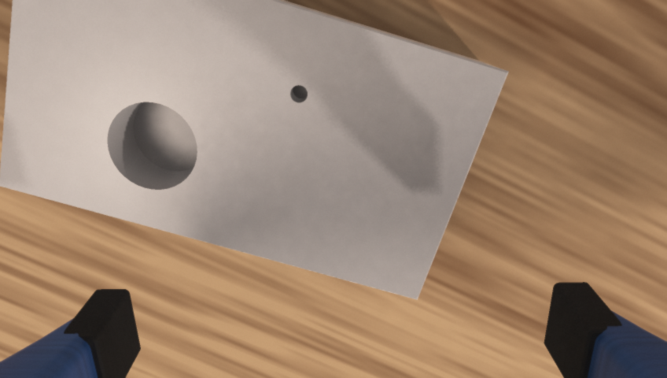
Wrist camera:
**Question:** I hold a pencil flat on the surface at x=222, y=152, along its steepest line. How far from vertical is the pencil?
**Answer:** Approx. 90°

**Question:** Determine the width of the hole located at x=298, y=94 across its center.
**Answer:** Approx. 0.5 centimetres

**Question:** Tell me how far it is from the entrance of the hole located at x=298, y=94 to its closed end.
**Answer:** Approx. 0.7 centimetres

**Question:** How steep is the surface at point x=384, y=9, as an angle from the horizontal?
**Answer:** Approx. 0°

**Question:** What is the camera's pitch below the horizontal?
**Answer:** Approx. 71°

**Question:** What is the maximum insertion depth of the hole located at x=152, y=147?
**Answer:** Approx. 1.9 centimetres

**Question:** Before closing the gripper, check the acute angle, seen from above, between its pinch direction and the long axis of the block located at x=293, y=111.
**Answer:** Approx. 17°

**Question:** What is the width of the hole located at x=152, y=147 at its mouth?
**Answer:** Approx. 2.6 centimetres

